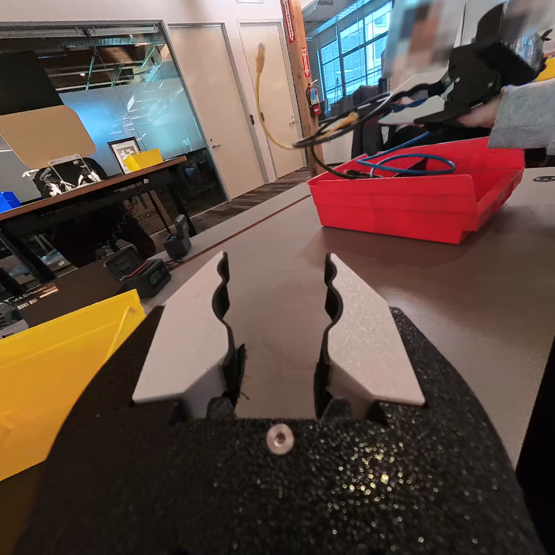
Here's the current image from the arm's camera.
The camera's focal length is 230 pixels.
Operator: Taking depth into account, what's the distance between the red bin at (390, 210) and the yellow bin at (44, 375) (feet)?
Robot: about 1.7 feet
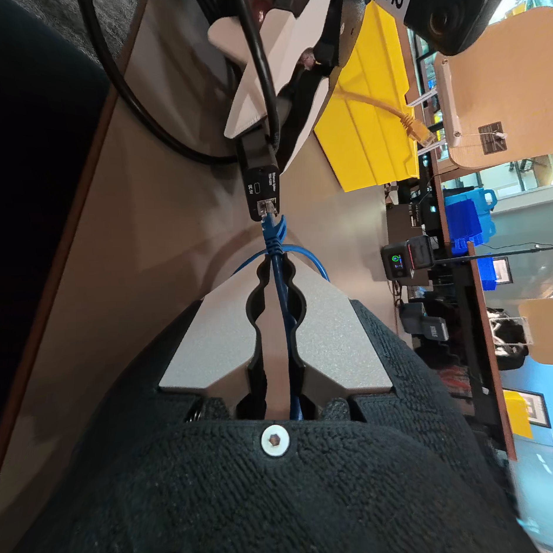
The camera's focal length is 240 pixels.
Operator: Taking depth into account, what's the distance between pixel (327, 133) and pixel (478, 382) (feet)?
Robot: about 5.6 feet
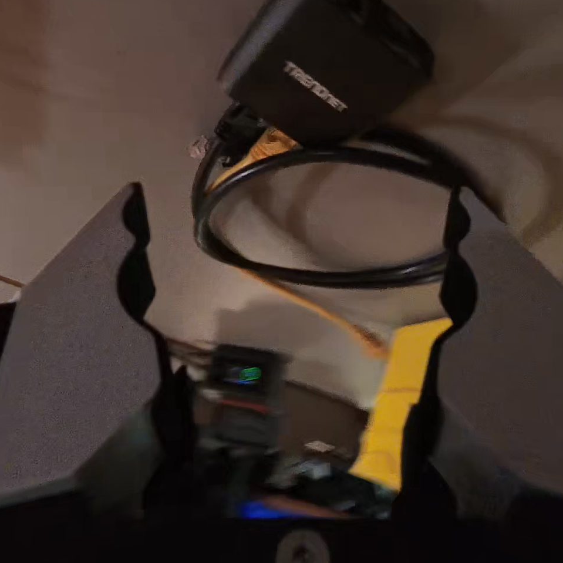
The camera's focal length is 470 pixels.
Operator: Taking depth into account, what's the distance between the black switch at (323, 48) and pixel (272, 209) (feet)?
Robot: about 0.4 feet
